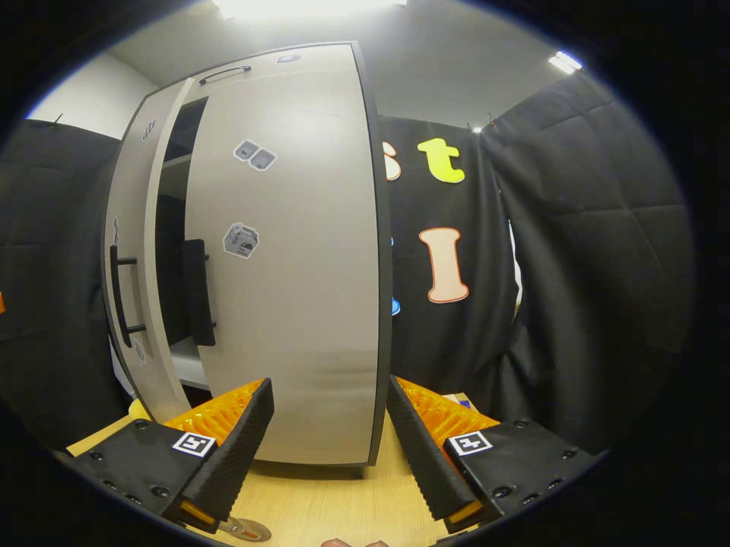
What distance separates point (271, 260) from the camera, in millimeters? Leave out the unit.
273
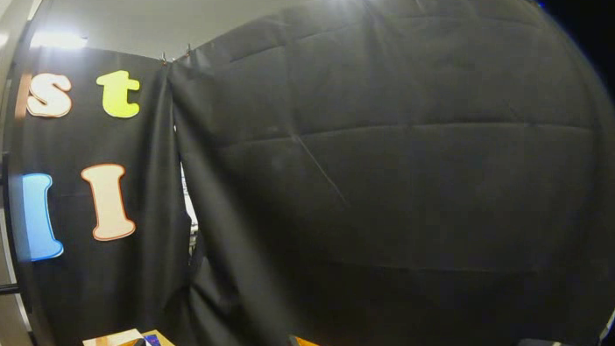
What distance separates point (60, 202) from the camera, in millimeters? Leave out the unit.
634
